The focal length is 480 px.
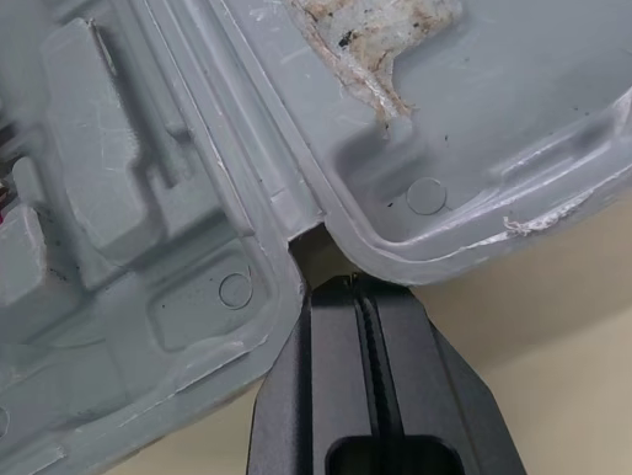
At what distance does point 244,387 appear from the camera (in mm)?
85

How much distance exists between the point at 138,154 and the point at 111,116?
13mm

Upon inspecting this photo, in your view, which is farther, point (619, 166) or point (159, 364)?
point (159, 364)

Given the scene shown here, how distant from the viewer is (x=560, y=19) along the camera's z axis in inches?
4.09

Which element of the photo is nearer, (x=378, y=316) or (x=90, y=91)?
(x=378, y=316)

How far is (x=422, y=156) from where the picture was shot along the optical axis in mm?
100

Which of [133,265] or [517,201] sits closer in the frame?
[517,201]

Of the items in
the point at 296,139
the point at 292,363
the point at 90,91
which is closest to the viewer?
the point at 292,363

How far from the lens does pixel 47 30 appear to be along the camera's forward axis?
136mm

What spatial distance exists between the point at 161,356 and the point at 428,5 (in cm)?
9.8

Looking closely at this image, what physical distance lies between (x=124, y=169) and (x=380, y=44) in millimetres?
63

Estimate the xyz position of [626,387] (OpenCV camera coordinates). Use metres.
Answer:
(0.062, 0.030, 0.097)

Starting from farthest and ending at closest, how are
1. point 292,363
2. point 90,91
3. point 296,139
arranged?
point 90,91 > point 296,139 > point 292,363

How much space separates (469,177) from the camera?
97mm

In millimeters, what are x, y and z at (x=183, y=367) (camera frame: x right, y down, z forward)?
(-25, 25, 90)

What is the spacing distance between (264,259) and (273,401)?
0.098 ft

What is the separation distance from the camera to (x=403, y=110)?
0.335 feet

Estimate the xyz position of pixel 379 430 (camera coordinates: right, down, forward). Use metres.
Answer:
(0.008, 0.024, 0.061)

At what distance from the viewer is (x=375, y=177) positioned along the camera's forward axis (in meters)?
0.098

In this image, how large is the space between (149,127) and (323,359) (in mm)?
75

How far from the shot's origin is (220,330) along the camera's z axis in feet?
0.341

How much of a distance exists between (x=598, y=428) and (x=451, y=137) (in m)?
0.065

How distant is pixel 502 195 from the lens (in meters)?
0.088
